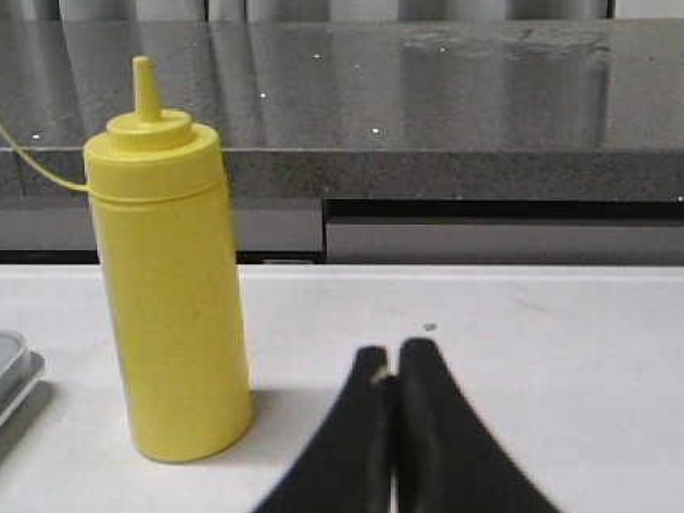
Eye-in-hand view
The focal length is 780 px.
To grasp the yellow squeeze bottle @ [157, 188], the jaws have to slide left.
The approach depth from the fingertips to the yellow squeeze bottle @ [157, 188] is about 22.5 cm.
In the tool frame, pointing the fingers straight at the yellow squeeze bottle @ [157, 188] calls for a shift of 10.9 cm to the left and 5.1 cm down.
